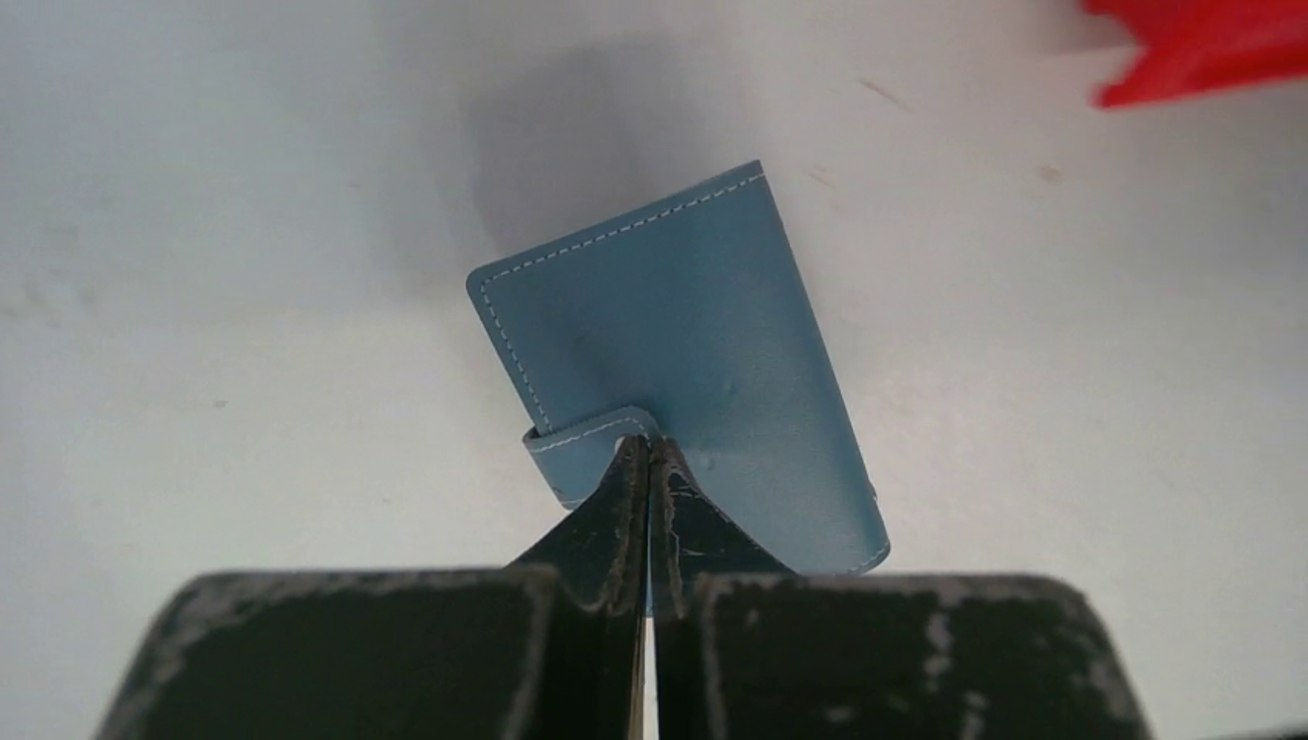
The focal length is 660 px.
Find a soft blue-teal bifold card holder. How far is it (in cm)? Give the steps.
Location: (651, 324)
Endpoints: (539, 465), (828, 359)
Apparent size = √((828 - 539)² + (465 - 359)²) = 308 px
Actual size ≈ 7.2 cm
Distance from the camera = focal length × actual size / apparent size = 660 × 7.2 / 308 = 15.4 cm
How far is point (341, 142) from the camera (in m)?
0.18
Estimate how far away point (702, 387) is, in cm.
15.0
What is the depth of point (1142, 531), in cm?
24.1
